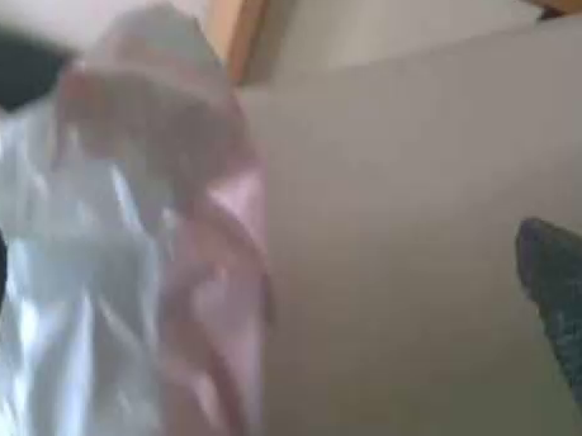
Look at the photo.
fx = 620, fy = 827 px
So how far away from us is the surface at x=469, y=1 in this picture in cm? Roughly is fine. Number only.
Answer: 37
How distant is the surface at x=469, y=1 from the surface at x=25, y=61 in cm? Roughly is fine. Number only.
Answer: 67
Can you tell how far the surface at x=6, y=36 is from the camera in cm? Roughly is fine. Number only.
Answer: 81
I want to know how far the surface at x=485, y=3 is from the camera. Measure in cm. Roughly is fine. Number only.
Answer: 36
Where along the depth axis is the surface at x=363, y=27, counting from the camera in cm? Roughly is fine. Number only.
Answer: 38
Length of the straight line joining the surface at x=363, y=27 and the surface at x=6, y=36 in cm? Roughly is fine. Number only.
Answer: 62
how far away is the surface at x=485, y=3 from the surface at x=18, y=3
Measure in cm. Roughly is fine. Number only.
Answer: 64
